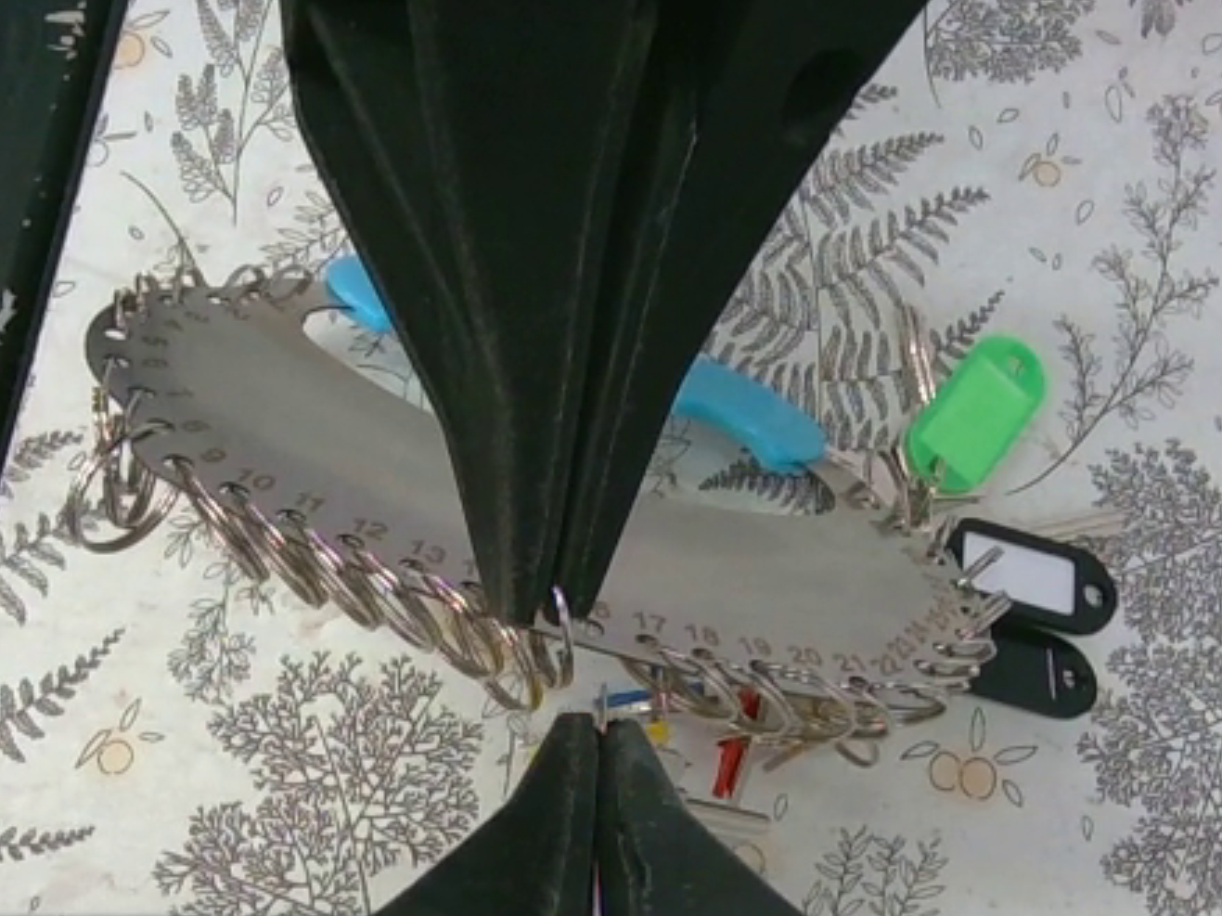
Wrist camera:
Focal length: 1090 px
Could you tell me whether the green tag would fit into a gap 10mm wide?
no
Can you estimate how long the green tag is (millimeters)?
41
